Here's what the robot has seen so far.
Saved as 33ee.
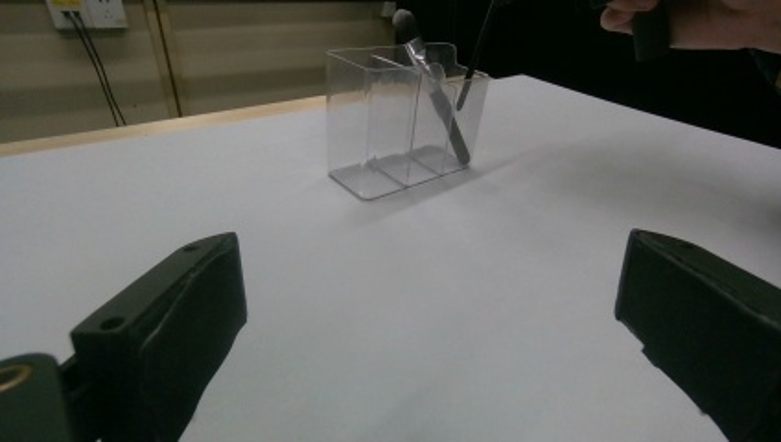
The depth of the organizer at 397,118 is 287mm.
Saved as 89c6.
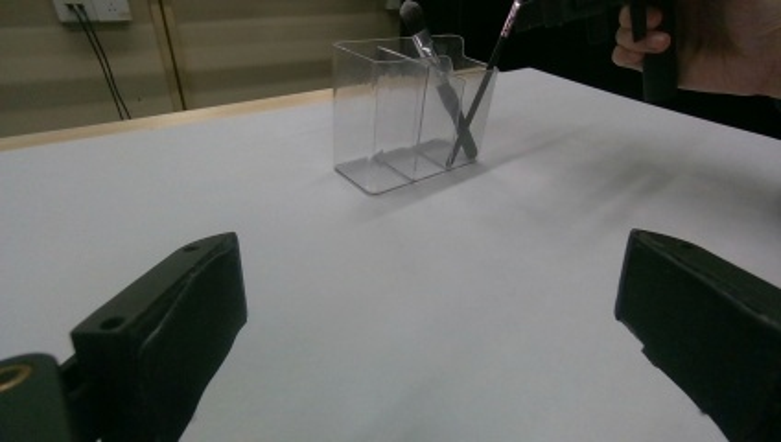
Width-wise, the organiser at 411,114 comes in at 130mm.
